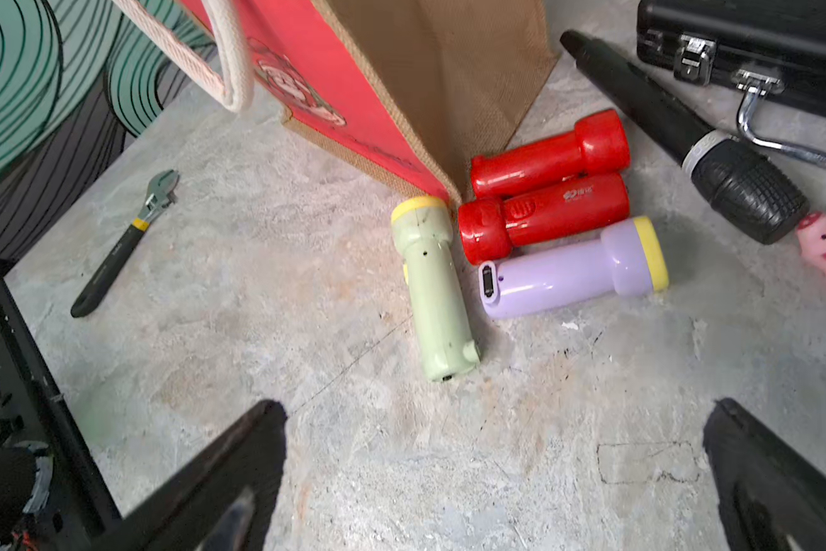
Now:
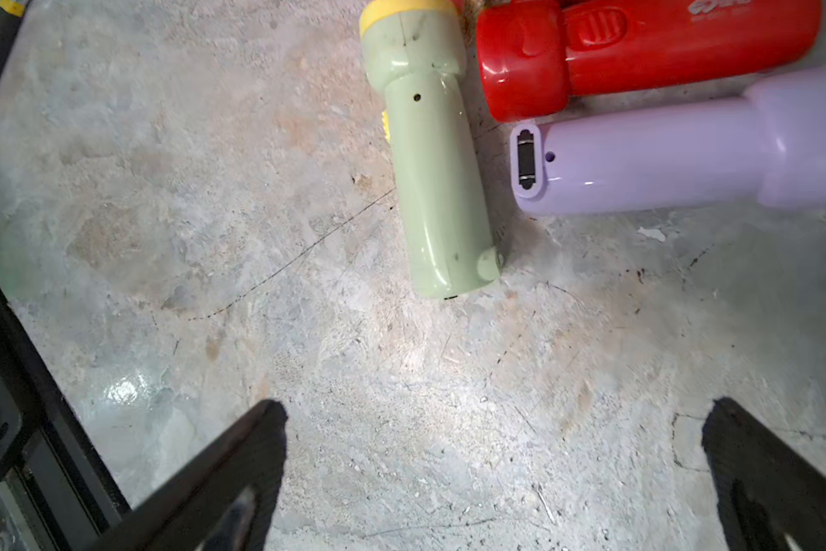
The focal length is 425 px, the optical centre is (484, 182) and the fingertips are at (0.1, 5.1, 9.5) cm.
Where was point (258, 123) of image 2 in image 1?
[315, 286]
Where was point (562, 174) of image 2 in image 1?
[508, 288]
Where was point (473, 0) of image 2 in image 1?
[455, 200]
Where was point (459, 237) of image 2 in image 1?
[452, 333]
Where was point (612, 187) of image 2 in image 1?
[537, 292]
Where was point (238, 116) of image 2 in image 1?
[300, 282]
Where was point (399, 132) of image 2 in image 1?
[413, 275]
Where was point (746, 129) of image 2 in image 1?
[601, 254]
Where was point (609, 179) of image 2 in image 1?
[535, 287]
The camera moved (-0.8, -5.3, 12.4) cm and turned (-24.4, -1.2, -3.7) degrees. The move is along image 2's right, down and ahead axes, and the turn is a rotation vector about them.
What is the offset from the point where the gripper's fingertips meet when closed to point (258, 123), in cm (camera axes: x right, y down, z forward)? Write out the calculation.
Match in image 1: (315, 286)
Lens distortion: small
Without the rotation = (315, 286) rotated by (24.4, 1.2, 3.7) degrees = (326, 91)
Shift in x = 326 - 258 = 68 px
Pixels from centre = 326 - 484 = -158 px
Depth = (focal length * move right - pixels from centre * move ahead) / shift = (425 * (-0.8) - (-158) * 12.4) / 68 = (-340 - (-1959.2)) / 68 = 1619.2 / 68 = 23.8 cm
Right of the camera ~ -12.7 cm
Down from the camera ~ -3.1 cm
Offset = (right, down, depth) - fingertips = (-12.7, -3.1, 23.8) - (0.1, 5.1, 9.5) = (-12.8, -8.2, 14.3) cm
Would closing now pinch that exact spot? no
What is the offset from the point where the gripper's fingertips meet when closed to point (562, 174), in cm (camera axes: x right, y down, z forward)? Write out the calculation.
Match in image 1: (508, 288)
Lens distortion: small, but non-square pixels can throw off triangulation
Depth ~ 16.3 cm
Right of the camera = (x - centre x) * depth / focal length = (562 - 484) * 16.3 / 425 = 3.0 cm
Down from the camera = (y - centre y) * depth / focal length = (174 - 182) * 16.3 / 425 = -0.3 cm
Offset = (right, down, depth) - fingertips = (3.0, -0.3, 16.3) - (0.1, 5.1, 9.5) = (2.9, -5.4, 6.8) cm
Would closing now pinch that exact spot? no
